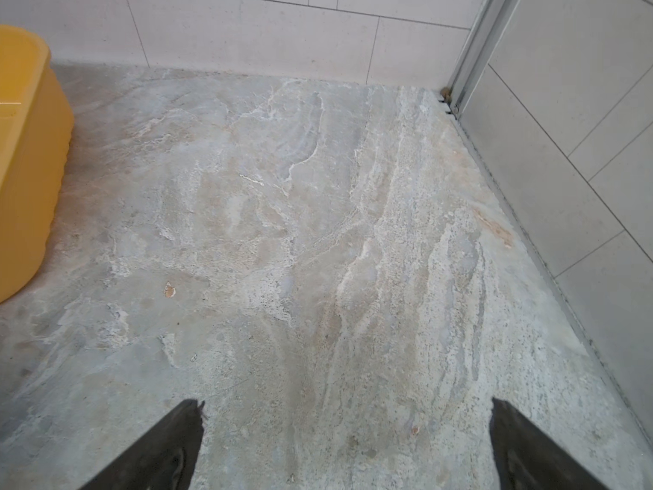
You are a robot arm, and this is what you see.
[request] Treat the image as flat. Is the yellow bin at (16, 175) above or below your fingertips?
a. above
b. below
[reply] a
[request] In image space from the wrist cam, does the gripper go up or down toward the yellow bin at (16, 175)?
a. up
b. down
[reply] a
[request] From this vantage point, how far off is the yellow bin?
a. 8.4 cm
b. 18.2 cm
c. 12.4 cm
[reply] b
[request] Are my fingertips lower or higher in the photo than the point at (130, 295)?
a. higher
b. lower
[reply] b
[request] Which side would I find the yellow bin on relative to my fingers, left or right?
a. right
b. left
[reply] b
